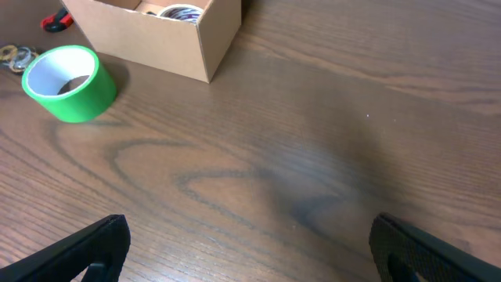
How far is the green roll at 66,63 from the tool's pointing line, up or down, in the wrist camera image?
0.025 m up in the tool frame.
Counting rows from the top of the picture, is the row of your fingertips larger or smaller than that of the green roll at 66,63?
The row number is larger for the fingertips.
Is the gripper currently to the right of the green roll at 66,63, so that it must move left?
Yes.
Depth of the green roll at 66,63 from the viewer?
Its depth is about 0.339 m.
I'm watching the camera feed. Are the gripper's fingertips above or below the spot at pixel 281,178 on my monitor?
In the 2D image, the gripper's fingertips are below the spot at pixel 281,178.
